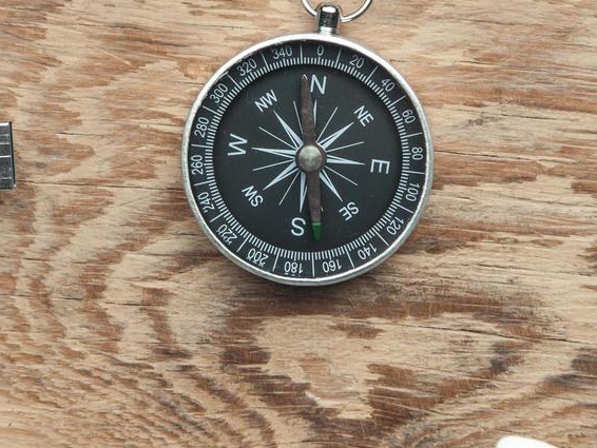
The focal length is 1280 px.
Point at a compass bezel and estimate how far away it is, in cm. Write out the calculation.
Position in the image: (364, 264)
Opposite edges: (187, 112), (423, 211)
Size in the image = sqrt((423 - 187)**2 + (211 - 112)**2) = 256 px
Physical size ~ 4.4 cm
Distance = focal length * physical size / size in the image = 1280 * 4.4 / 256 = 22.0 cm
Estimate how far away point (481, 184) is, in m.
0.23
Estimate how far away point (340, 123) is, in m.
0.22
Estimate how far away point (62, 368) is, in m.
0.23
